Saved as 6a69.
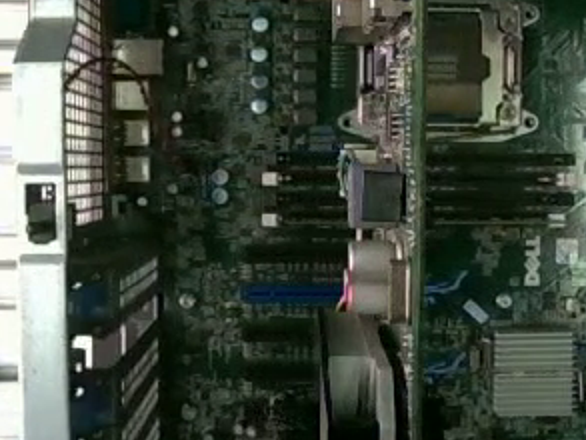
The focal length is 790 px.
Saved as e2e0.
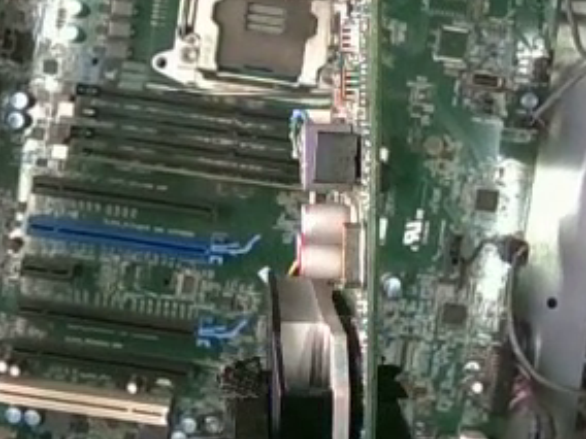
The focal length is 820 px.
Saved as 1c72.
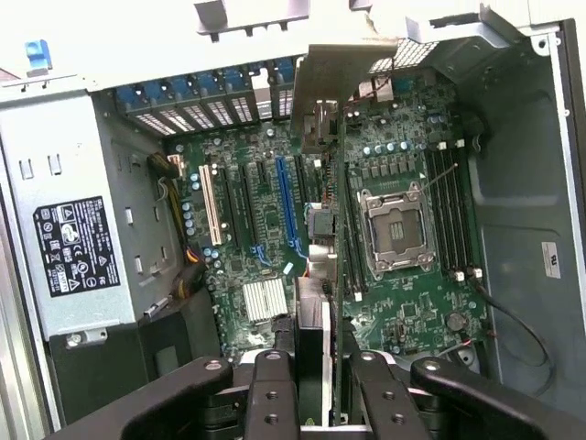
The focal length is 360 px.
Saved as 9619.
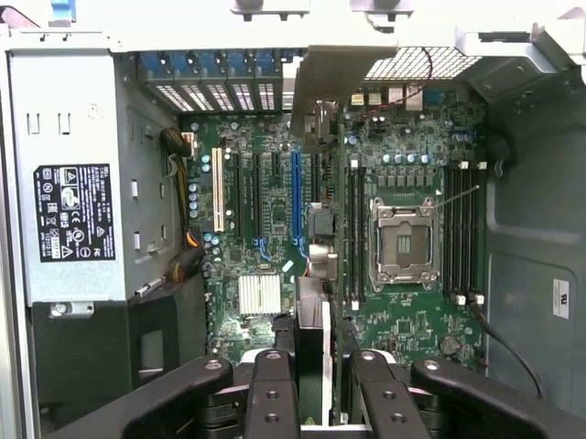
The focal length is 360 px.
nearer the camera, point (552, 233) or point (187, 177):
point (552, 233)
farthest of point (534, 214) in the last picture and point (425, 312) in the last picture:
point (425, 312) in the last picture
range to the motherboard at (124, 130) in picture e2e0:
392 mm
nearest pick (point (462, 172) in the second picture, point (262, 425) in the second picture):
point (262, 425) in the second picture
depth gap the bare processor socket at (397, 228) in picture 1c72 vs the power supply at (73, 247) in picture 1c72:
151 mm
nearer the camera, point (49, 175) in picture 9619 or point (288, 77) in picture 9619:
point (49, 175) in picture 9619
